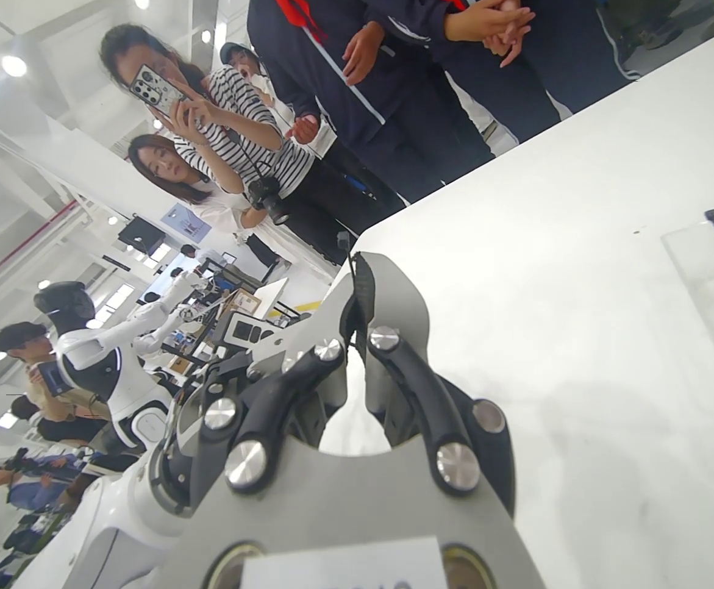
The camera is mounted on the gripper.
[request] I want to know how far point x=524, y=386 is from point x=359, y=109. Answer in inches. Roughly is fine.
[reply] 33 in.
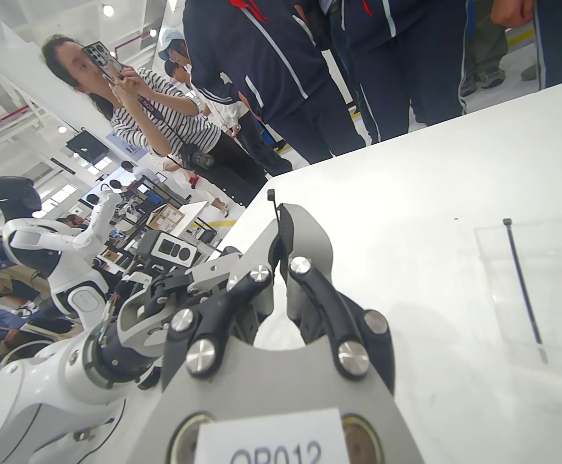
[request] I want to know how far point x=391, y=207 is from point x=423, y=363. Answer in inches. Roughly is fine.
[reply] 8 in.
